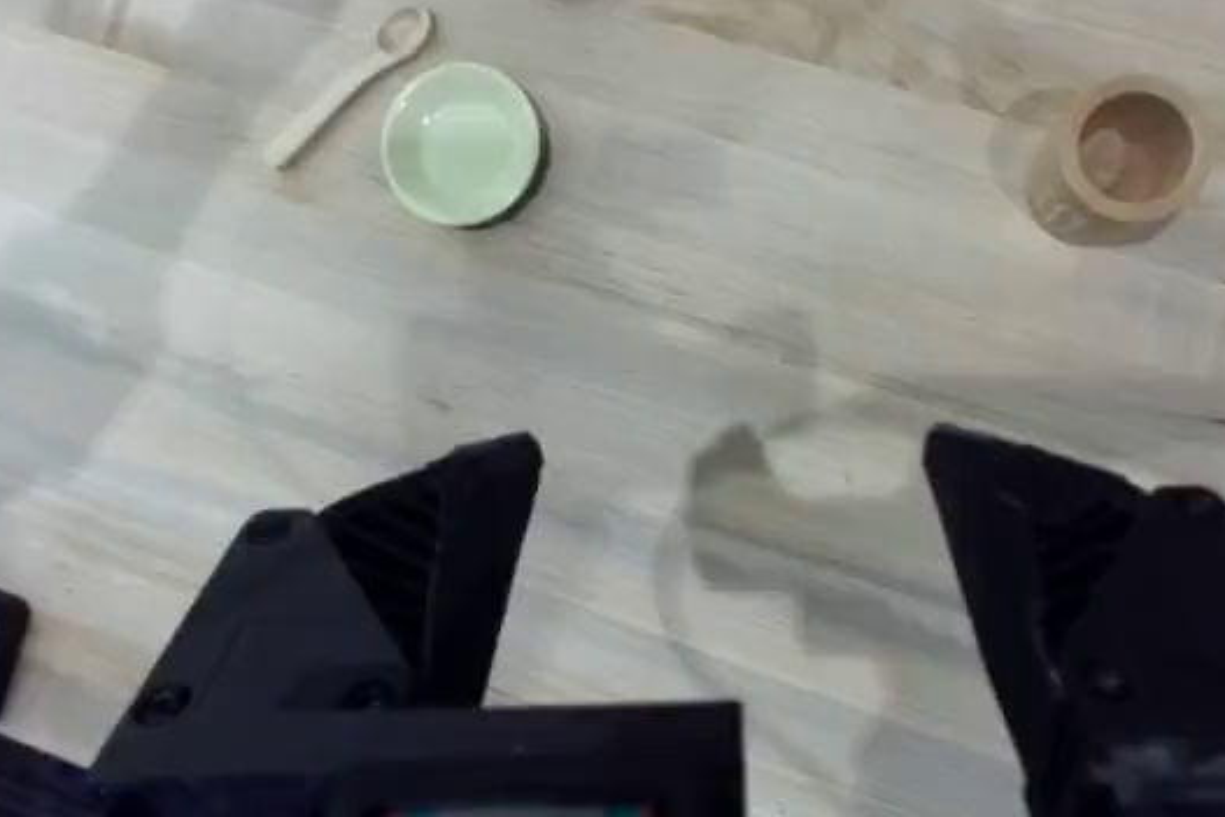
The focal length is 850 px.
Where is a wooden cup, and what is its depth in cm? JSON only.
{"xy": [1121, 166], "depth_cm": 37.9}
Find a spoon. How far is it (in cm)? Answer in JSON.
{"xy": [406, 29], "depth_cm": 42.5}
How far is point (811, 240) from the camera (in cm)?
40.3
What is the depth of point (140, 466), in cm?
43.9
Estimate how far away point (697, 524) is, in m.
0.408
